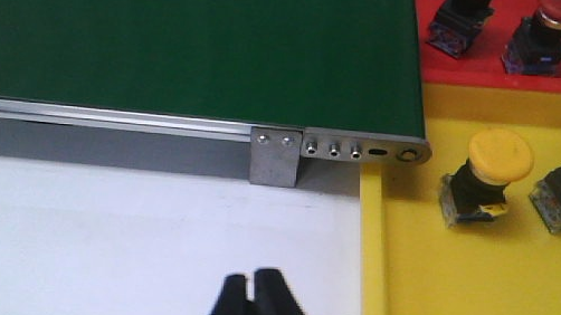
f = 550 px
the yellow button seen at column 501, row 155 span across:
3.6cm
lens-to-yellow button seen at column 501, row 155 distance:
33.0cm
